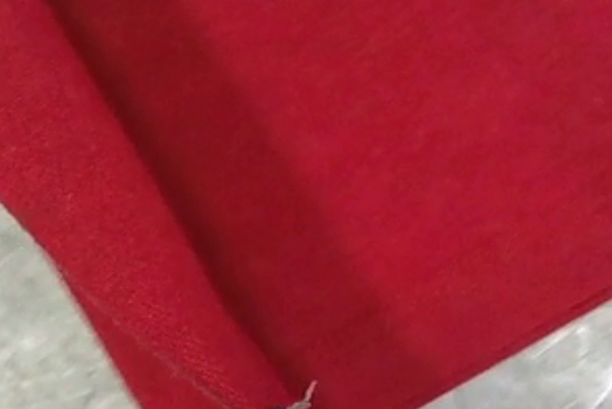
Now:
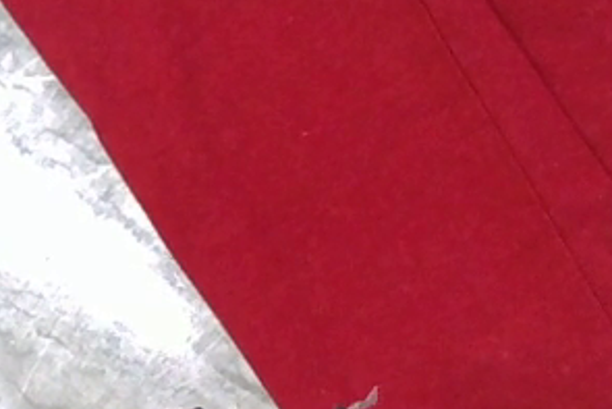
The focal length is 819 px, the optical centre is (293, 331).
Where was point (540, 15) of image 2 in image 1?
out of view
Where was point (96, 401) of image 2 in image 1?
out of view
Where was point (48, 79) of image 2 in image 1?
out of view
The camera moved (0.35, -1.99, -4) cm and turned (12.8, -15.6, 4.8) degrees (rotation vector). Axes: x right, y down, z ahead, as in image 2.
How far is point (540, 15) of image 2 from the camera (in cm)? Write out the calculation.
Match in image 1: out of view, so can't triangulate
Depth by eye ≈ 21.2 cm
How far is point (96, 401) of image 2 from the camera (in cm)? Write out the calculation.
Match in image 1: out of view, so can't triangulate
Depth by eye ≈ 25.0 cm
